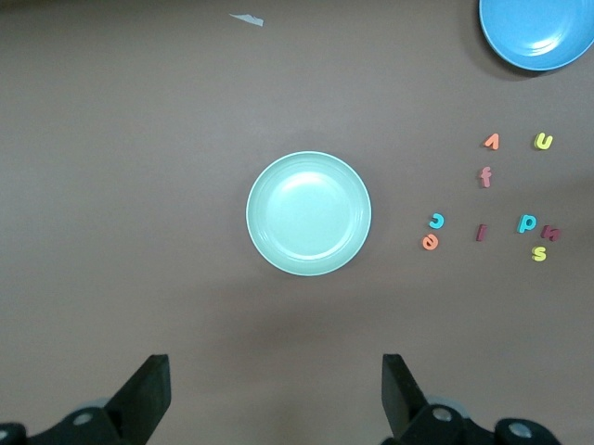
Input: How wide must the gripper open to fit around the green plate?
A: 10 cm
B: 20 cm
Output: B
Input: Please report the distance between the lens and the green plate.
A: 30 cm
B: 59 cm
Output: B
